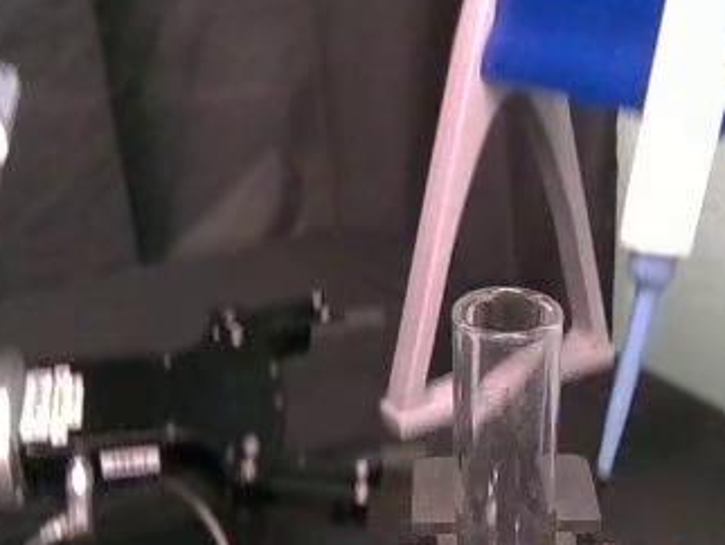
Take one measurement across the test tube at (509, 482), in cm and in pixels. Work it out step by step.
Real size ≈ 1.5 cm
Opposite edges: (458, 483), (555, 482)
Size in the image = √((555 - 458)² + (483 - 482)²) = 97 px
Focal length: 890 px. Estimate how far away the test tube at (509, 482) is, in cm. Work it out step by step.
Distance = focal length × real size / size in the image = 890 × 1.5 / 97 = 13.8 cm
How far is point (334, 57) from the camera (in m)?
0.818
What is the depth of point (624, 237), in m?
0.346
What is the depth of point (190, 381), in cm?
35.4
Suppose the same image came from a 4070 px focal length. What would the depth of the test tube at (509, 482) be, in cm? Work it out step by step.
Distance = focal length × real size / size in the image = 4070 × 1.5 / 97 = 62.9 cm
